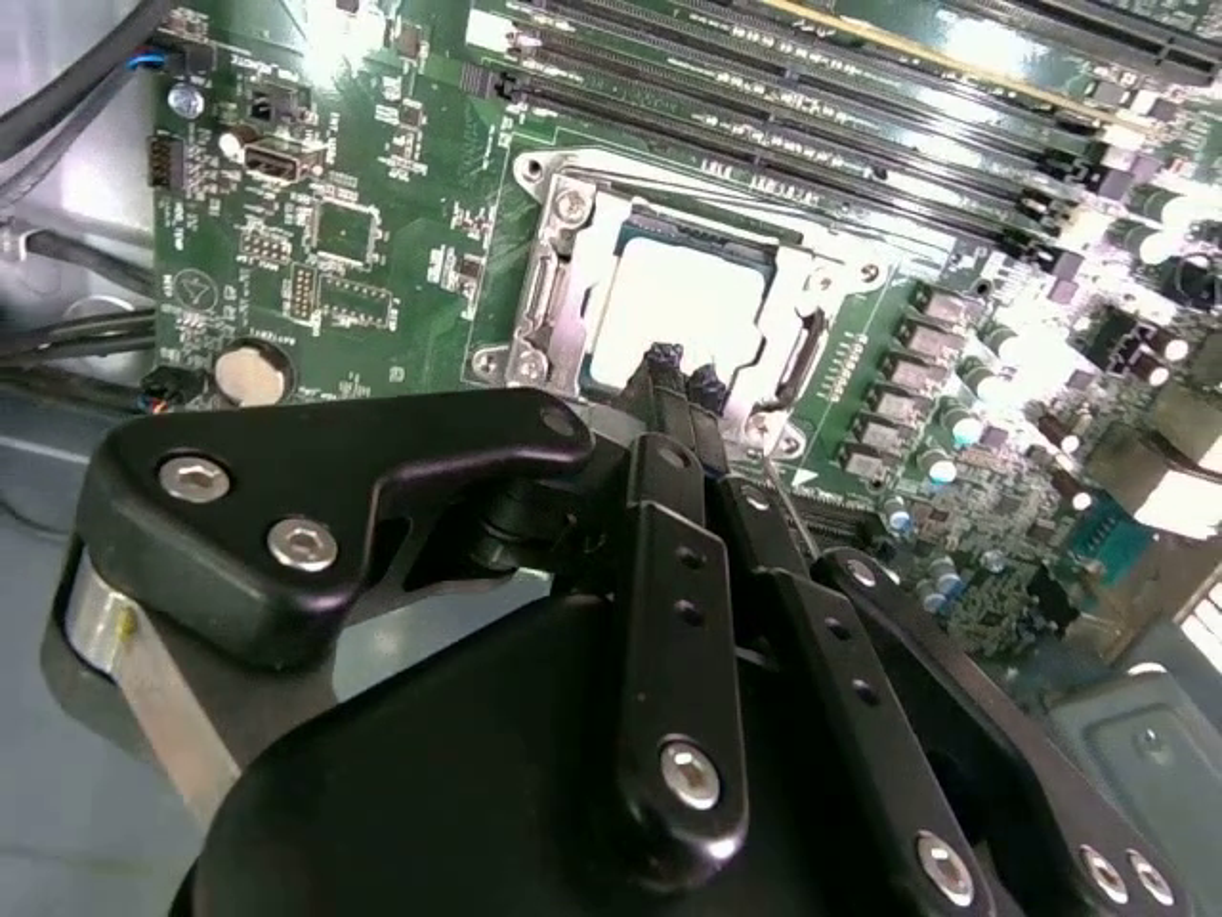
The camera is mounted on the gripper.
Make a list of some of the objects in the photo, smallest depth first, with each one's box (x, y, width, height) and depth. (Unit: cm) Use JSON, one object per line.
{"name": "black cable", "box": [0, 0, 174, 162], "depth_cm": 14.8}
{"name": "black cable", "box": [0, 67, 134, 147], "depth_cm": 15.0}
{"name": "black ram slot", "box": [953, 0, 269, 86], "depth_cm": 17.3}
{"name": "black ram slot", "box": [508, 76, 494, 170], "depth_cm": 18.7}
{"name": "black ram slot", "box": [537, 36, 485, 172], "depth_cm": 18.9}
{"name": "green computer motherboard", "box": [149, 0, 1073, 655], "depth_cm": 20.4}
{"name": "black cable", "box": [25, 229, 130, 69], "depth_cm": 22.2}
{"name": "black cable", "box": [0, 309, 155, 50], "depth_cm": 22.8}
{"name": "black cable", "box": [0, 331, 155, 36], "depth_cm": 23.1}
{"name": "black cable", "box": [0, 367, 141, 48], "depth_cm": 24.4}

